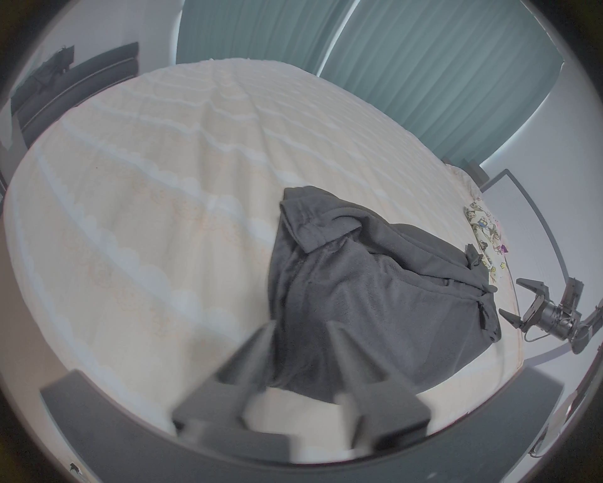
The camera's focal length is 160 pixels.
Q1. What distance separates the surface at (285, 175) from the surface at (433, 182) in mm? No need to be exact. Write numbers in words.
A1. five hundred fifty-three millimetres

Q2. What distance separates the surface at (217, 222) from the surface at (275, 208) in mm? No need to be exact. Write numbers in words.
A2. fifty-three millimetres

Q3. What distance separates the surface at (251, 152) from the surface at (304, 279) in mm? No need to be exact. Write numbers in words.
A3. one hundred fifty-two millimetres

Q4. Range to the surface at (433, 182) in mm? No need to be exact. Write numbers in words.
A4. four hundred forty-two millimetres

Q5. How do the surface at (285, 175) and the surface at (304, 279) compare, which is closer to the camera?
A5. the surface at (304, 279)

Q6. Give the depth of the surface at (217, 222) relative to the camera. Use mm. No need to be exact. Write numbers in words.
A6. one hundred twenty millimetres

